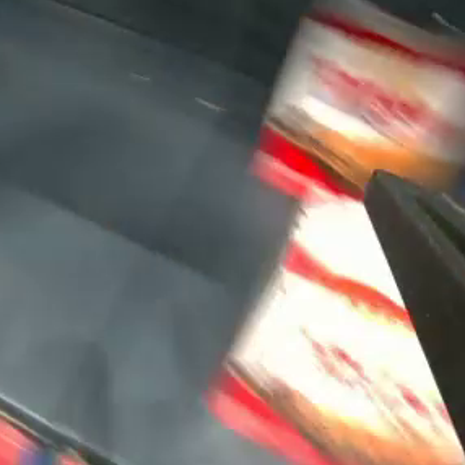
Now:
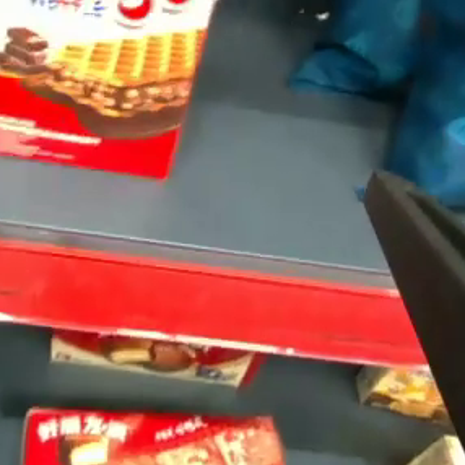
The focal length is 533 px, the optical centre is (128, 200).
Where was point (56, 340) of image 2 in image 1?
hidden
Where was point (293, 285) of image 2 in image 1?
out of view
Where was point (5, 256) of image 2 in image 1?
out of view
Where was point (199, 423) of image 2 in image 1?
out of view
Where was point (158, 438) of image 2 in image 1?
out of view
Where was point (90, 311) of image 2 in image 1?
out of view
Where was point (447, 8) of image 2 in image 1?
out of view
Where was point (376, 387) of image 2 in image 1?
out of view
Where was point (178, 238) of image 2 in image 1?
out of view
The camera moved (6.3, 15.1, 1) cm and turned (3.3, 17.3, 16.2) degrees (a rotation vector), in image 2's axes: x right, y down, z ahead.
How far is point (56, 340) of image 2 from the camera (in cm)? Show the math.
In image 1: hidden, so can't triangulate
Depth ≈ 67.2 cm
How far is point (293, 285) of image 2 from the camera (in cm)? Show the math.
In image 1: out of view, so can't triangulate
Depth ≈ 25.5 cm
